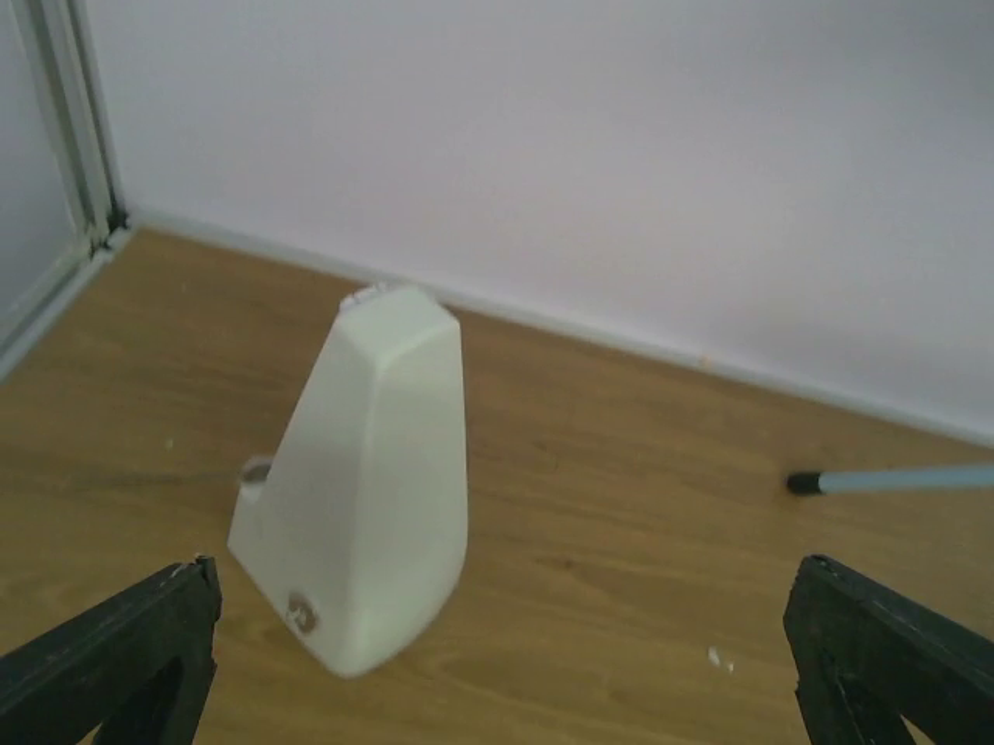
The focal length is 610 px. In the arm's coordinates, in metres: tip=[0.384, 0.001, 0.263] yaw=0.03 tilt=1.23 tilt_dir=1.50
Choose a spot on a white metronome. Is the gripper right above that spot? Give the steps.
White metronome: pixel (350, 534)
Where the gripper would land: below the picture
Offset right in the picture ≈ -0.023 m
Offset up in the picture ≈ 0.083 m
Picture right, in the arm's axes = (cos(yaw), sin(yaw)) = (cos(0.03), sin(0.03)) = (1.000, 0.030)
Picture up, in the arm's axes = (-sin(yaw), cos(yaw)) = (-0.030, 1.000)
Move = offset right · picture right + offset up · picture up = -0.023 · (1.000, 0.030) + 0.083 · (-0.030, 1.000) = (-0.025, 0.082) m
New position = tip + move = (0.384, 0.001) + (-0.025, 0.082) = (0.359, 0.083) m
Distance to move = √((-0.025)² + 0.082²) = 0.086 m
Lined up (within 0.02 m)? 0.086 ≥ 0.02, so no
